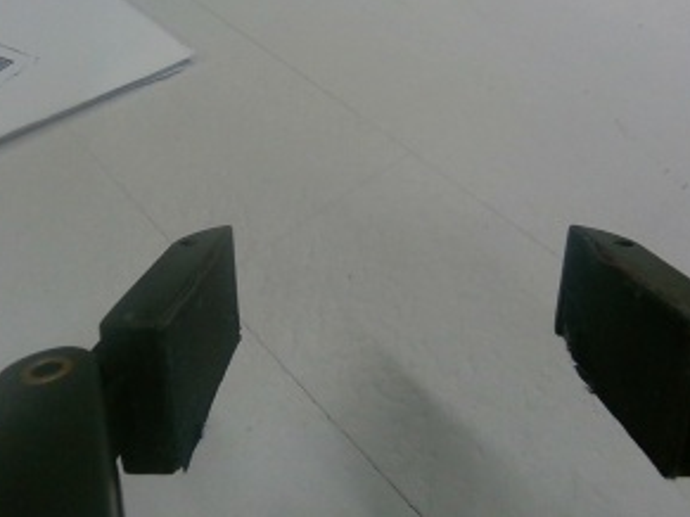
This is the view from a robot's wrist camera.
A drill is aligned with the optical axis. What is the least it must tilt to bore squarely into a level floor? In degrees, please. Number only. 36
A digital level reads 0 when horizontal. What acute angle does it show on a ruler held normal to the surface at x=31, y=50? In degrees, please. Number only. 90
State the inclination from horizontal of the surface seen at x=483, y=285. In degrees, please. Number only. 0
